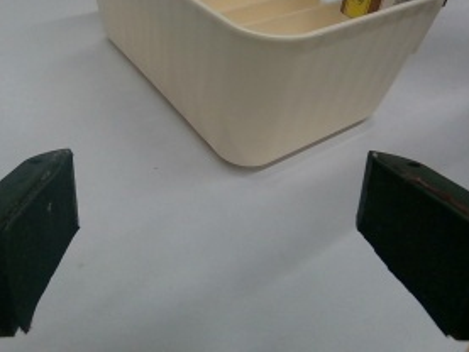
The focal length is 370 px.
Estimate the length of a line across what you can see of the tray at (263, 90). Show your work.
Real size ≈ 29.3 cm
Opposite edges: (106, 32), (388, 88)
Size in the image = sqrt((388 - 106)^2 + (88 - 32)^2) = 288 px
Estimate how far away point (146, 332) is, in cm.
20.6
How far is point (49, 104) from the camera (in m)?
0.35
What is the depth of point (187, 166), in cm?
30.3
